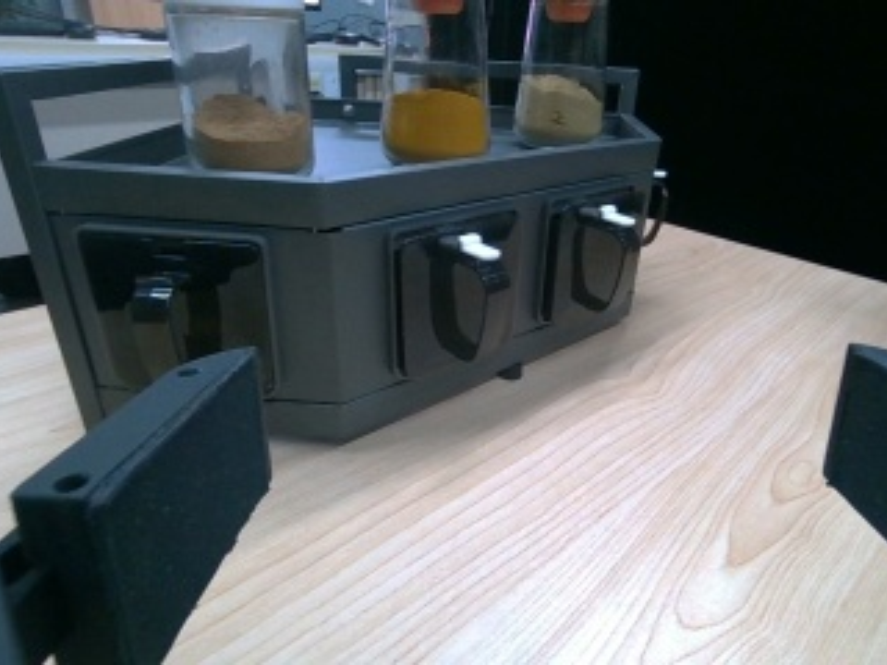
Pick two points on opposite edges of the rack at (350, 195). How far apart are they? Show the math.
Physical size ≈ 40.5 cm
Edges: (35, 251), (639, 258)
Apparent size = √((639 - 35)² + (258 - 251)²) = 604 px
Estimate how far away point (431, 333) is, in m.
0.37
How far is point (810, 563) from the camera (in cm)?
29.4
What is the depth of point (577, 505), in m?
0.33
